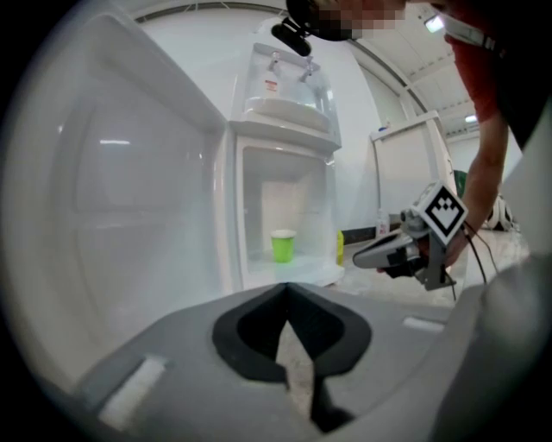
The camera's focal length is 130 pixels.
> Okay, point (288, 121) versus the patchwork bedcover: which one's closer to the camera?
I can't answer that: there isn't a patchwork bedcover in the photo.
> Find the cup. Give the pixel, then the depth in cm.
(283, 246), 32.5 cm
